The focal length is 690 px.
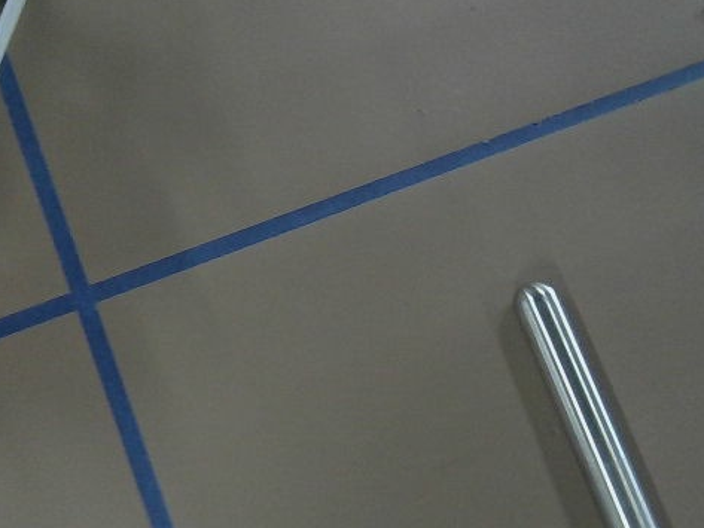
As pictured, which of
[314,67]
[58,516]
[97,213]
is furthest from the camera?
[314,67]

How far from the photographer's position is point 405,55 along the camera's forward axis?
1.317 ft

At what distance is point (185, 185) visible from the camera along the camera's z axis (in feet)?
1.235

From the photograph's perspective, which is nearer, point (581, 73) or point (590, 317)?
point (590, 317)

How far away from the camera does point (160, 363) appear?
1.178ft

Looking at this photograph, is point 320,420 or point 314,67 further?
point 314,67

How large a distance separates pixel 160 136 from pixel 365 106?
0.375 feet

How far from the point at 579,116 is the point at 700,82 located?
0.080m

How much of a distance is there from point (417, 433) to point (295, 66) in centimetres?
21.4

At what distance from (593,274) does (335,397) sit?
160 mm

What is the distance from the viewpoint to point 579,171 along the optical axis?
15.73 inches

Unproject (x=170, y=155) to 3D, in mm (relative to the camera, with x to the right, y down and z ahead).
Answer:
(-98, -59, 378)

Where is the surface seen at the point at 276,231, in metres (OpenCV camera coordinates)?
(-0.041, -0.018, 0.377)

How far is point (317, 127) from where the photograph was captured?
15.32 inches

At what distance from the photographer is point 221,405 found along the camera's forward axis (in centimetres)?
35.8

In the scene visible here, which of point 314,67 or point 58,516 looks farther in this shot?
point 314,67

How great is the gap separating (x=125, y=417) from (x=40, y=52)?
0.203 metres

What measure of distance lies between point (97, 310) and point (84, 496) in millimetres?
94

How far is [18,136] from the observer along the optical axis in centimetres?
37.2

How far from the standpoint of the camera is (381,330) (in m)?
0.373

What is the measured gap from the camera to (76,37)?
38.5cm

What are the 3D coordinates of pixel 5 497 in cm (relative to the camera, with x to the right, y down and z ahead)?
(-17.3, 11.7, 34.0)

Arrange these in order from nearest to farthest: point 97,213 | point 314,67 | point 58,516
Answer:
point 58,516
point 97,213
point 314,67
